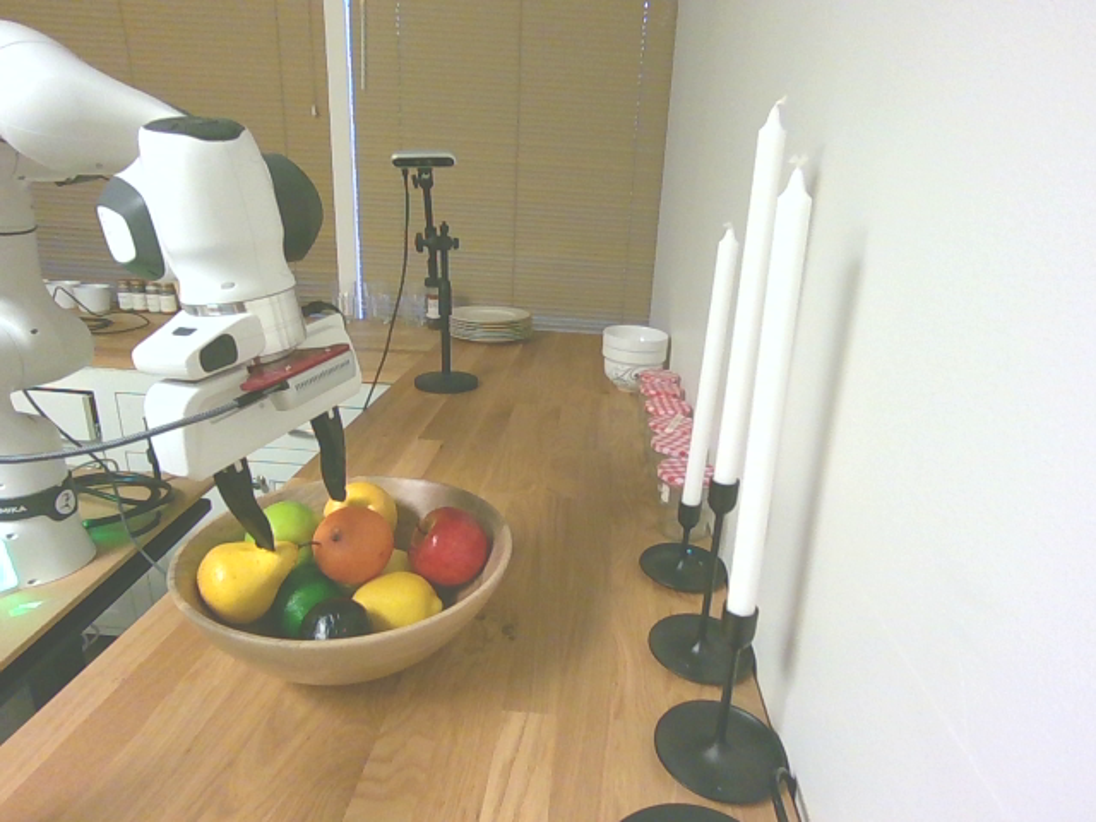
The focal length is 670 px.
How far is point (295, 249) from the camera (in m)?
0.633
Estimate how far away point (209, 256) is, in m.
0.498
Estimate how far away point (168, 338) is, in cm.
50.3
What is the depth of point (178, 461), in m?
0.502
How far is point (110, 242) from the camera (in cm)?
55.9
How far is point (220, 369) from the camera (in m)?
0.513
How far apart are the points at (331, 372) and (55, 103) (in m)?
0.359
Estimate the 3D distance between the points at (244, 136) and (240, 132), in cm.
0.3
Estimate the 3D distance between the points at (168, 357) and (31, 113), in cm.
34.5
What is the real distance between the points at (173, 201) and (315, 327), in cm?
15.6
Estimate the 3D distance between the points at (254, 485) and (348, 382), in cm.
13.0
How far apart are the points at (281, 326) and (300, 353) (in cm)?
5.5
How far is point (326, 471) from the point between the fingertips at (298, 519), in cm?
5.1
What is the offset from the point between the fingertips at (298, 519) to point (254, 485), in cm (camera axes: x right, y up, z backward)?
-1.5, 3.9, 6.2
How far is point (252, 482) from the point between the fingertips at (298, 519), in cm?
7.9
